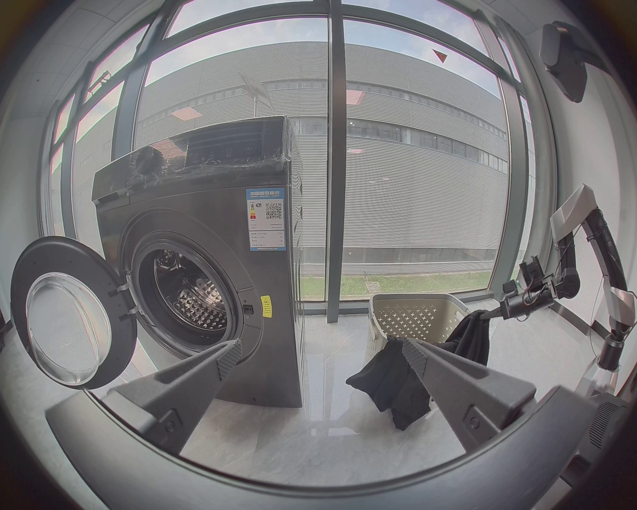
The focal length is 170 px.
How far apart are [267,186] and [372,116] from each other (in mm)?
882

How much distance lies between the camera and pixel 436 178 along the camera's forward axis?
88.3 cm

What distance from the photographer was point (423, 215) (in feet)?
3.145

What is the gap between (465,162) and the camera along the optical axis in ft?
2.772

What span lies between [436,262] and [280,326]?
1.149 m

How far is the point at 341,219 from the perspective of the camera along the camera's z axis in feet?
2.654

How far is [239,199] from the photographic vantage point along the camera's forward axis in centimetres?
27.6

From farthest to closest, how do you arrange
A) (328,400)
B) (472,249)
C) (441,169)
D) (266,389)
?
(472,249)
(441,169)
(328,400)
(266,389)

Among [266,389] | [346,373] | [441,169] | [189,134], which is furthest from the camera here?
[441,169]

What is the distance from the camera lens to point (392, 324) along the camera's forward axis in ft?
2.207

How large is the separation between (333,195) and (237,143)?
57.4 centimetres

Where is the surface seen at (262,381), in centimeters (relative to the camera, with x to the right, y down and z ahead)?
(-16.7, 37.8, 43.2)

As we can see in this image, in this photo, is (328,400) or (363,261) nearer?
(328,400)

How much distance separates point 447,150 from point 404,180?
387 millimetres

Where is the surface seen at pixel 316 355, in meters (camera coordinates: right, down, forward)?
(-0.007, 0.487, 0.765)

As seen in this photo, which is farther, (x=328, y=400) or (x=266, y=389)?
(x=328, y=400)

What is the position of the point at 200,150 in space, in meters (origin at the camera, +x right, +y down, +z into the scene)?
(-0.211, -0.187, 0.242)

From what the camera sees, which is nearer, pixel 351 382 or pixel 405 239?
pixel 351 382

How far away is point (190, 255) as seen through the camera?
309mm

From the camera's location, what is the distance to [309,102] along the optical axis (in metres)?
0.733

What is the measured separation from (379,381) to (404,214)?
2.896ft

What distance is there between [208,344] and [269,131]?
53.2cm

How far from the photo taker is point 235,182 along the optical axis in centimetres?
26.6
